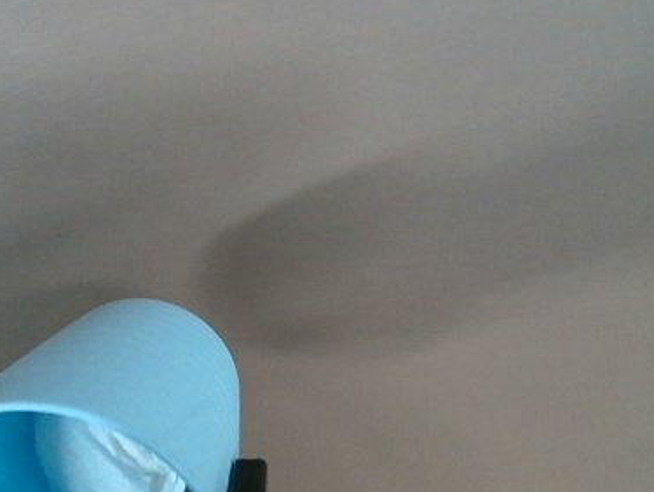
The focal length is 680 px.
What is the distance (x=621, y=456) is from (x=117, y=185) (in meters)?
0.237

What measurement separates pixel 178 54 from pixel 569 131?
13.9 cm

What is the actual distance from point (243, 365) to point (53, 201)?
9.9cm

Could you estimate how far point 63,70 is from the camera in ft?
0.750

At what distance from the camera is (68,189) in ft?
0.802

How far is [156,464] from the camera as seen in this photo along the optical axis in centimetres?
20.5

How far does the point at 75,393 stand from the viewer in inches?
5.17

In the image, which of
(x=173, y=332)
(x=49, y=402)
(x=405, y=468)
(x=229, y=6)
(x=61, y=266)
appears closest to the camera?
(x=49, y=402)

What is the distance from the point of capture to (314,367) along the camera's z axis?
0.276m

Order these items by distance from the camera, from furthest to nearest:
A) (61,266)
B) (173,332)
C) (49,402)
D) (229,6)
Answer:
(61,266) → (229,6) → (173,332) → (49,402)

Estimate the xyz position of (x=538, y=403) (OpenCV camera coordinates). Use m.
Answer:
(0.087, 0.065, 0.286)

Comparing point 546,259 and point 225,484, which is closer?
point 225,484

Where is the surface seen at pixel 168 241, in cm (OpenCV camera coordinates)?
(-6.1, -0.2, 25.4)

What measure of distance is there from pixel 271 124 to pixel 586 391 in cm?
16.8

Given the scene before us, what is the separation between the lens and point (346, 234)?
25.5cm

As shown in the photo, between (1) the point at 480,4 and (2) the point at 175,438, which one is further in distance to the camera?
(1) the point at 480,4

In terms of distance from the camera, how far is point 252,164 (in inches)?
9.60

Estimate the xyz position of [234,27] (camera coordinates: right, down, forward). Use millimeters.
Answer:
(-31, -74, 226)

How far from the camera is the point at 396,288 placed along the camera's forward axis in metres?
0.264

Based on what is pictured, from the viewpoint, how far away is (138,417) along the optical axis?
132 mm

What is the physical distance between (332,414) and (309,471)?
32mm

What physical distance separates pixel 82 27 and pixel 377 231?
0.417ft
